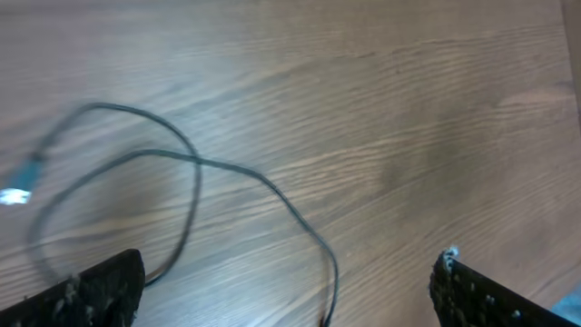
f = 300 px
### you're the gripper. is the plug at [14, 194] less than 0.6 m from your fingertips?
Yes

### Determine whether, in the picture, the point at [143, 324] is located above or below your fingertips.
Below

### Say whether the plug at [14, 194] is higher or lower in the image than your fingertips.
Higher

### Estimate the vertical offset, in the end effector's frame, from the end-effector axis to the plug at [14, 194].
0.069 m down

